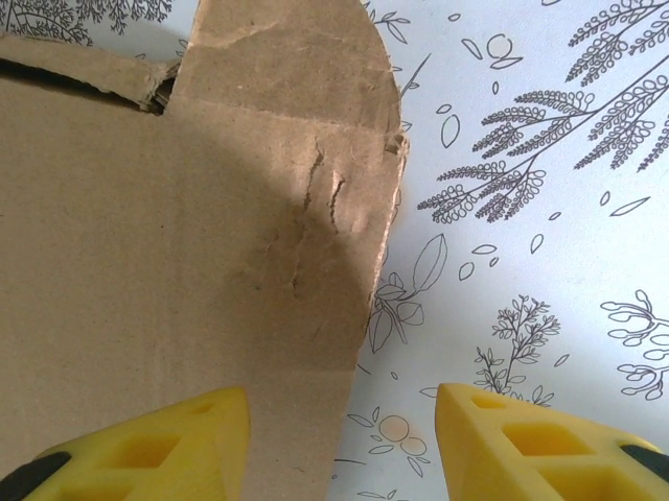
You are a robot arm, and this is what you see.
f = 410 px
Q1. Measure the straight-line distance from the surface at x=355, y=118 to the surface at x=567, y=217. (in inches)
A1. 2.5 in

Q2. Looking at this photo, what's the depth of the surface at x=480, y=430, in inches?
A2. 2.7 in

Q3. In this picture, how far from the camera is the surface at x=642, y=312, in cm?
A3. 11.3 cm

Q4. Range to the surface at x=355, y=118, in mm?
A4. 103 mm

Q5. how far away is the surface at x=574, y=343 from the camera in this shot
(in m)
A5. 0.122 m

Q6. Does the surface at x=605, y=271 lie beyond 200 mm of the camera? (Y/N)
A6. N

